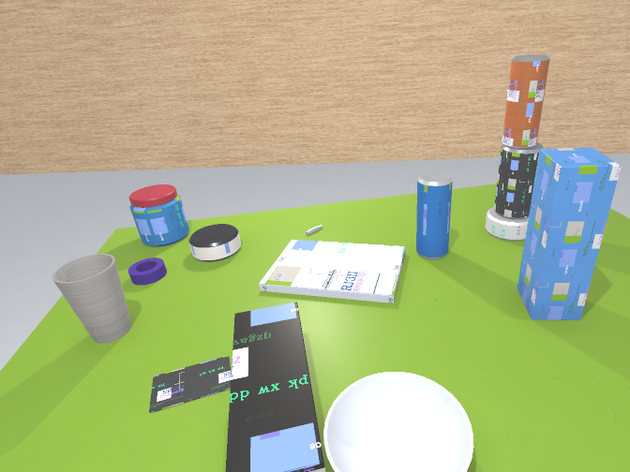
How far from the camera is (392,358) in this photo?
462mm

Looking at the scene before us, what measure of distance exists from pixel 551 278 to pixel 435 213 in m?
0.194

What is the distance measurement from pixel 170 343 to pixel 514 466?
1.364 feet

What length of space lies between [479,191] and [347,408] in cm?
64.4

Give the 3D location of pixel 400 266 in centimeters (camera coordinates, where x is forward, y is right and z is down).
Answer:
(63.0, 13.9, 4.9)

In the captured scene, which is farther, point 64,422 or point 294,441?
point 64,422

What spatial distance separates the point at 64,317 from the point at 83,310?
12.7 cm

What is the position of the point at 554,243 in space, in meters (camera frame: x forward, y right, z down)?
(0.434, 0.275, 0.009)

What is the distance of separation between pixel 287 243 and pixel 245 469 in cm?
46.8

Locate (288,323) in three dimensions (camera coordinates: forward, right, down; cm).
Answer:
(44.0, -2.8, 9.6)

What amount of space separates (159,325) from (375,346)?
29.8cm

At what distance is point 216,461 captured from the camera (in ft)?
1.245

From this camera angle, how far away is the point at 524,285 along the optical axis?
0.512 meters

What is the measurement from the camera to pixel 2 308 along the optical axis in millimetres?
2323

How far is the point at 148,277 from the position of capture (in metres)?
0.664

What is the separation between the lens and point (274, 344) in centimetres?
41.4

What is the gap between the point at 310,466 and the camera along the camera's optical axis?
0.295 meters

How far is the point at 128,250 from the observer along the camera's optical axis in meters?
0.783

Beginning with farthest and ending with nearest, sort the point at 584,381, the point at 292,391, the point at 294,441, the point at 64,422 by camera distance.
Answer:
the point at 64,422
the point at 584,381
the point at 292,391
the point at 294,441

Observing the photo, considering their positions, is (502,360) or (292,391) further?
(502,360)

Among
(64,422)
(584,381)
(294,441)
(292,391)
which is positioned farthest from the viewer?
(64,422)

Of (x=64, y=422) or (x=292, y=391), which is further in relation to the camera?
(x=64, y=422)

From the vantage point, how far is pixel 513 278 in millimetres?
569
